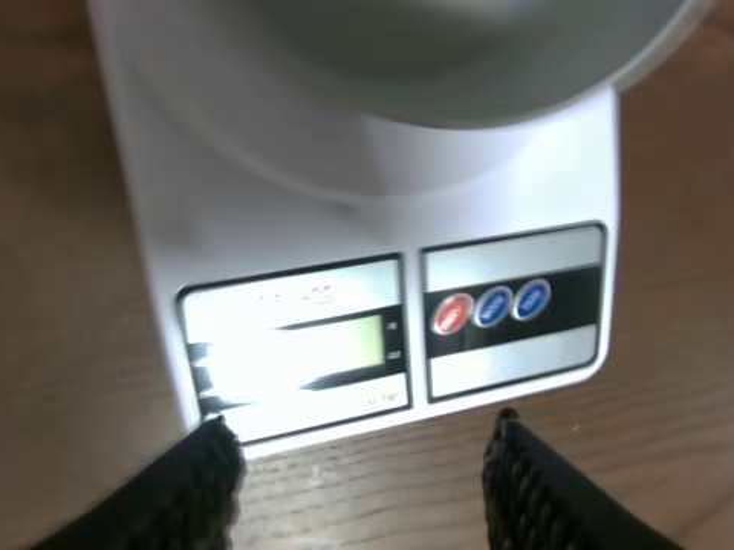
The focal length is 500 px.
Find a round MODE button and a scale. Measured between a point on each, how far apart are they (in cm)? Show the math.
Round MODE button: at (532, 298), depth: about 16.9 cm
Scale: at (379, 251), depth: about 15.1 cm
Offset in the image plane: about 5.5 cm
Depth offset = 16.9 - 15.1 = 1.8 cm
Distance = sqrt(offset in the image plane^2 + depth offset^2) = sqrt(5.5^2 + 1.8^2) = 5.8 cm
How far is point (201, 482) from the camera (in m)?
0.082
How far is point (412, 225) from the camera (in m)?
0.151
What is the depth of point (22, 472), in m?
0.158
